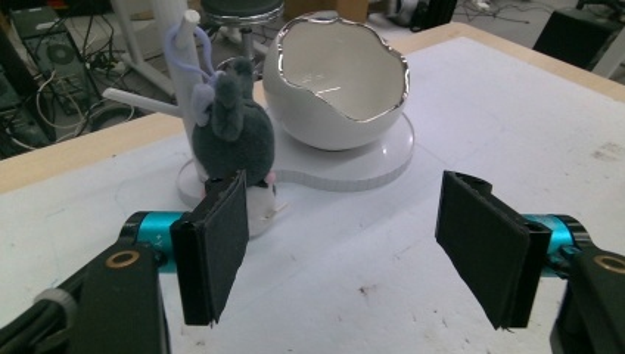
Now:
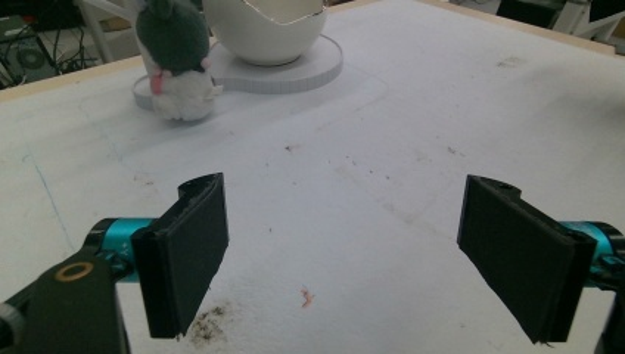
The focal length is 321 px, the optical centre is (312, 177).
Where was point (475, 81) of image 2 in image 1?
[571, 183]
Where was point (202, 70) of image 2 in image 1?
[265, 185]
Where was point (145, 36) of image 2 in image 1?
[203, 155]
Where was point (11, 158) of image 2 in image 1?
[38, 283]
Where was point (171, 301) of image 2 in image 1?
on the gripper
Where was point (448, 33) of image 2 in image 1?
[527, 98]
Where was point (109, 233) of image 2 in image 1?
on the gripper
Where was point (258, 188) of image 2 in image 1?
out of view
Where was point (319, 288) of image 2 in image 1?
out of view
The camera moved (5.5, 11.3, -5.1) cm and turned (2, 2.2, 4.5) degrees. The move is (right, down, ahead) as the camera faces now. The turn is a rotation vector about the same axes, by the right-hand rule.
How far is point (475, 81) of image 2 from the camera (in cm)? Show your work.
Same point in image 1: (571, 183)
Lens distortion: small
Corrected for the turn = (571, 183) rotated by (-2, -2.2, -4.5) degrees = (551, 175)
Disparity in y = 175 - 81 = 94 px
Pixels from centre = 175 - 177 = -2 px
Depth = (focal length × move down - pixels from centre × move ahead) / disparity = (321 × 11.3 - (-2) × (-5.1)) / 94 = (3627.3 - 10.2) / 94 = 3617.1 / 94 = 38.5 cm
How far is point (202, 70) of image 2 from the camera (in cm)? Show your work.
Same point in image 1: (265, 185)
Lens distortion: small
Corrected for the turn = (265, 185) rotated by (-2, -2.2, -4.5) degrees = (253, 200)
Disparity in y = 200 - 70 = 130 px
Pixels from centre = 200 - 177 = 23 px
Depth = (focal length × move down - pixels from centre × move ahead) / disparity = (321 × 11.3 - 23 × (-5.1)) / 130 = (3627.3 - (-117.3)) / 130 = 3744.6 / 130 = 28.8 cm
